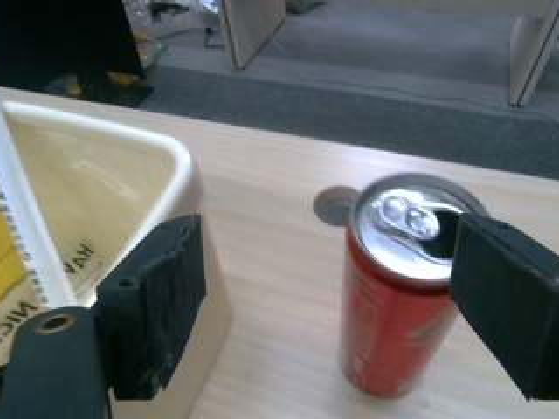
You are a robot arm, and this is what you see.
Say how much deeper point (13, 68) sits than point (521, 213). A rough figure will do. Reply in plain English.
Answer:
by 3ft
Which sits closer to the camera, point (372, 316) or point (55, 46), in this frame? Reply in plain English.
Answer:
Point (372, 316) is the nearer one.
Which has the lower depth value, point (421, 184) or point (137, 107)? Reply in plain English.
Answer:
It looks like point (421, 184) is nearer.
Distance of point (495, 102) from the lens? A rough figure will do. Reply in plain English.
Answer:
It's roughly 5ft from the lens.
Calculate the distance from point (495, 102) to point (137, 107). A rough figure will do. Reply in plain English.
Answer:
My estimate is 5ft.
Please determine how far apart point (55, 46) and point (372, 316) are. A rough figure will do. Reply in plain English.
Answer:
5ft or so.
